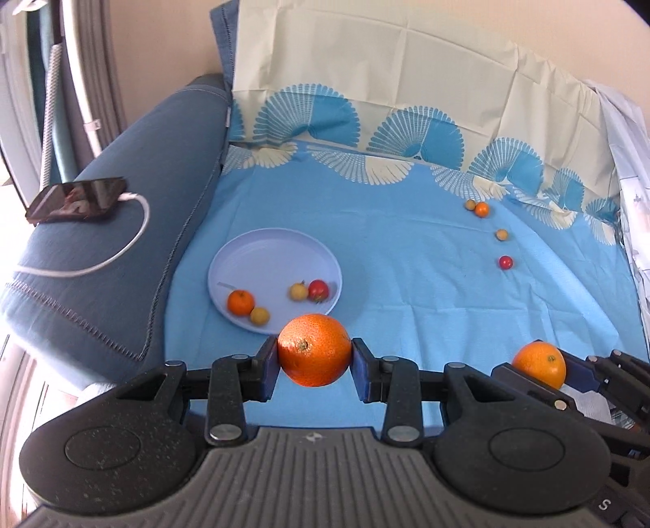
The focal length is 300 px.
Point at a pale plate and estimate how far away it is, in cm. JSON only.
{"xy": [252, 252], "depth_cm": 48.4}
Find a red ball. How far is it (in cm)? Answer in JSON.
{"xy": [506, 262], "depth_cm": 53.8}
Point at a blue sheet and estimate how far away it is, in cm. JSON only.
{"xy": [406, 293], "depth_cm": 48.3}
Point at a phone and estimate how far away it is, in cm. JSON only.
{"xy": [77, 199], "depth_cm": 29.2}
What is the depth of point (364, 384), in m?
0.107
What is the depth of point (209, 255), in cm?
46.2
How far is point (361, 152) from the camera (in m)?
0.728
